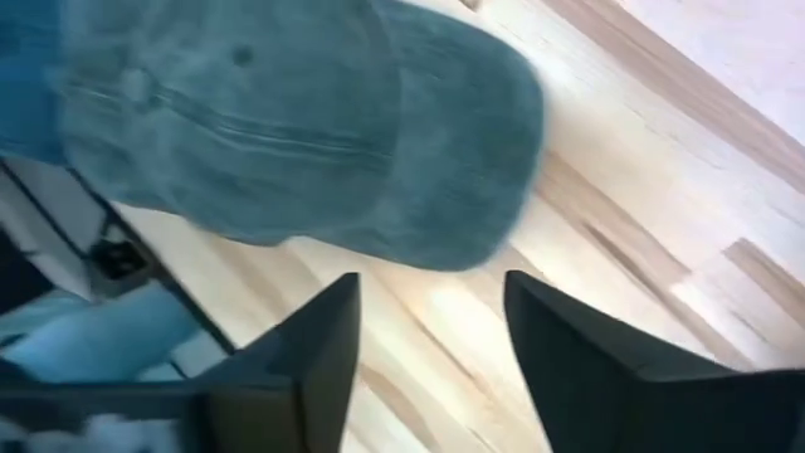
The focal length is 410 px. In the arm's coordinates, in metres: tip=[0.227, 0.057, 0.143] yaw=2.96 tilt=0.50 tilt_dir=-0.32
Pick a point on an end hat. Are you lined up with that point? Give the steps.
End hat: at (289, 120)
Where the gripper would land: (543, 189)
Offset right in the image ≈ -0.106 m
Offset up in the image ≈ 0.040 m
Image right, in the arm's axes = (cos(yaw), sin(yaw)) = (cos(2.96), sin(2.96)) = (-0.984, 0.181)
Image up, in the arm's axes = (-sin(yaw), cos(yaw)) = (-0.181, -0.984)
Move = offset right × image right + offset up × image up = -0.106 × (-0.984, 0.181) + 0.040 × (-0.181, -0.984) = (0.097, -0.059) m
Goal = tip + move = (0.227, 0.057) + (0.097, -0.059) = (0.324, -0.002) m
Length of the move = √(0.097² + (-0.059)²) = 0.114 m
Lined up (within 0.02 m)? 0.114 ≥ 0.02, so no
